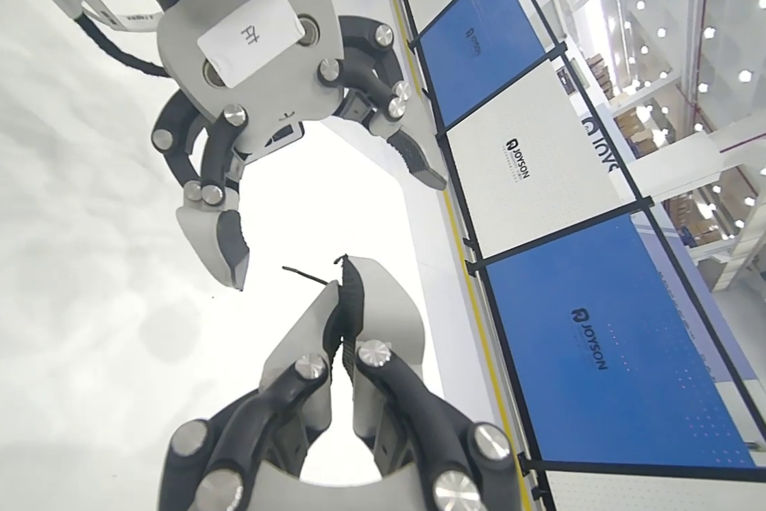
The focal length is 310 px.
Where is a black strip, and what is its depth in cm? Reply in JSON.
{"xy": [636, 206], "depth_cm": 186.8}
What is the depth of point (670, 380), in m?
1.675
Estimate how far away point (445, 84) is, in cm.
295.7
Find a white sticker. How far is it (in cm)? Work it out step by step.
Pixel: (256, 33)
Edge pixels: (212, 64), (292, 7)
Size in the image = √((292 − 212)² + (64 − 7)²) = 98 px
Physical size ≈ 3.8 cm
Distance = focal length × physical size / size in the image = 310 × 3.8 / 98 = 12.0 cm
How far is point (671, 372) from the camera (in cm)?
167.7
